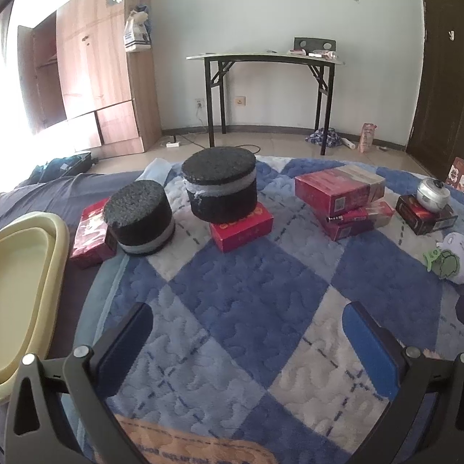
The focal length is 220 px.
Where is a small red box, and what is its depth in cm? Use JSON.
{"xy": [229, 237], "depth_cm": 18.8}
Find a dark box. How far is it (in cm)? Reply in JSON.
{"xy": [422, 221], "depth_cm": 20.6}
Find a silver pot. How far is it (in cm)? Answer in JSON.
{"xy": [434, 194], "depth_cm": 19.5}
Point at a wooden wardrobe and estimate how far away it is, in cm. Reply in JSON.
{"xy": [106, 91], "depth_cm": 110.6}
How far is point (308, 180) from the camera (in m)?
0.199
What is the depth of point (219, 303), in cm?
16.9
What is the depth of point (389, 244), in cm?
21.0
